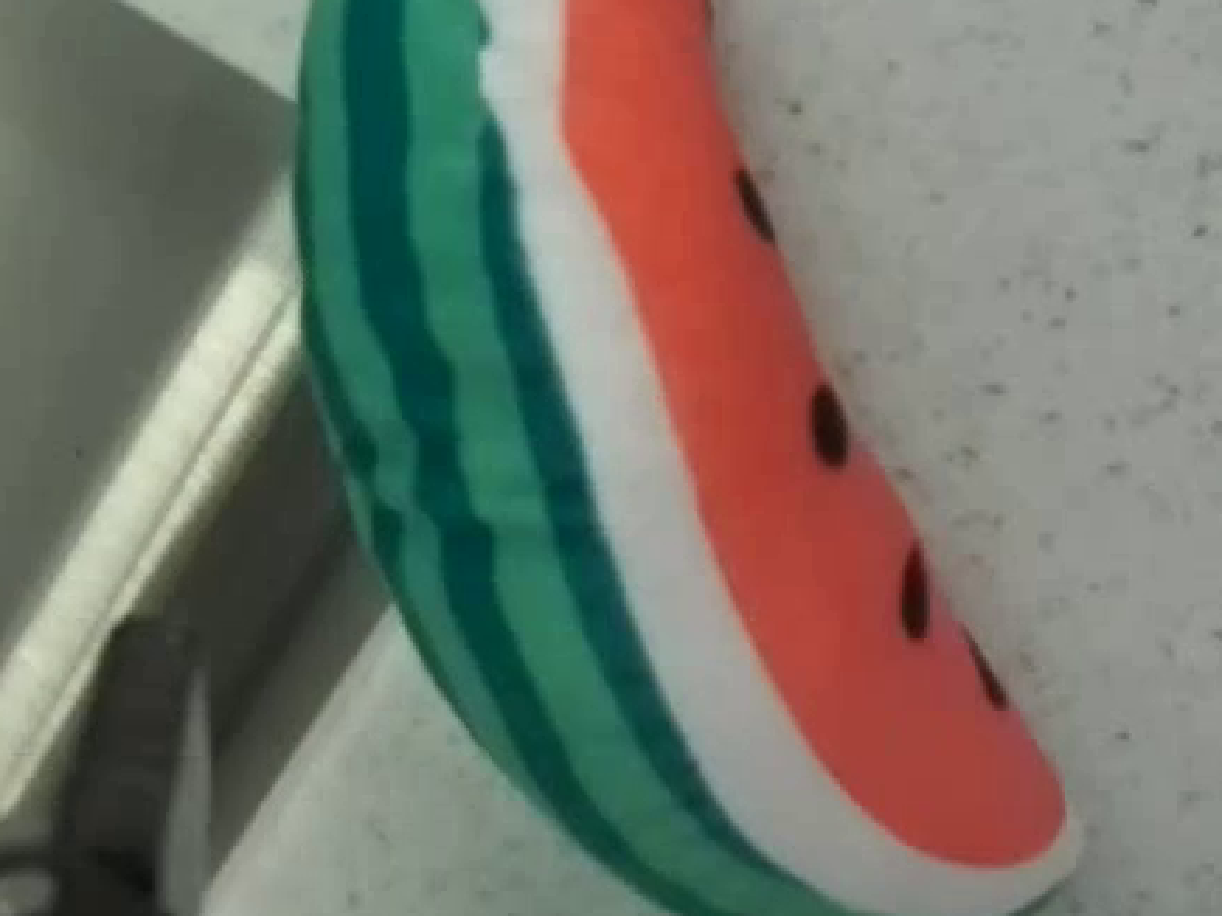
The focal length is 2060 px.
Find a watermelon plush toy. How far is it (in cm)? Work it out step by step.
Pixel: (714, 675)
Edge pixels: (358, 522), (807, 329)
Size in the image = sqrt((807 - 358)^2 + (522 - 329)^2) = 489 px
True size: about 4.8 cm
Depth = focal length * true size / size in the image = 2060 * 4.8 / 489 = 20.2 cm
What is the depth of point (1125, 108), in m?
0.226
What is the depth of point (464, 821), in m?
0.253
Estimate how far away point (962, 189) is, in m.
0.229
